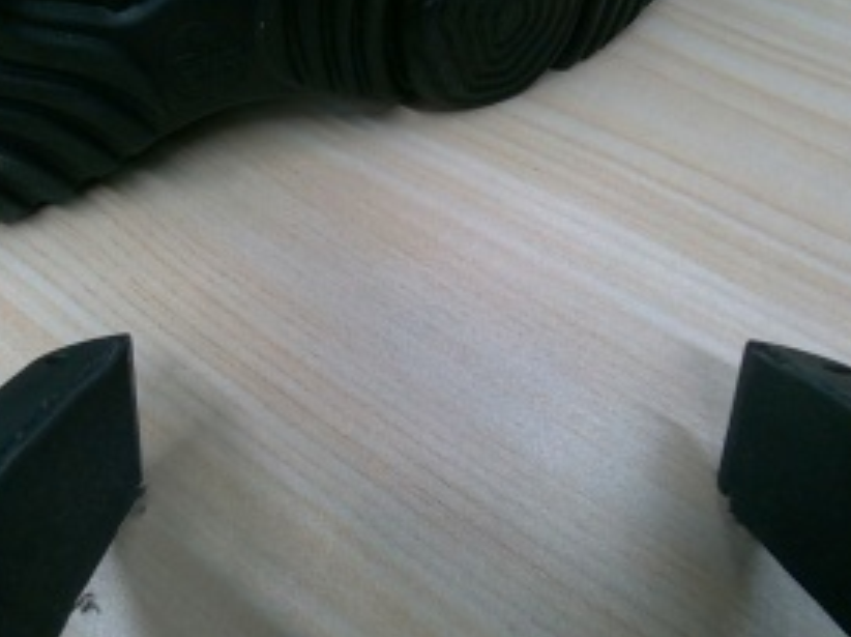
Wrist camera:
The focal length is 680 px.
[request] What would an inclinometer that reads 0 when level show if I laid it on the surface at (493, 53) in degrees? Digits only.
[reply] 85
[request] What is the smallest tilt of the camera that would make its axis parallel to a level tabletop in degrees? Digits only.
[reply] 63
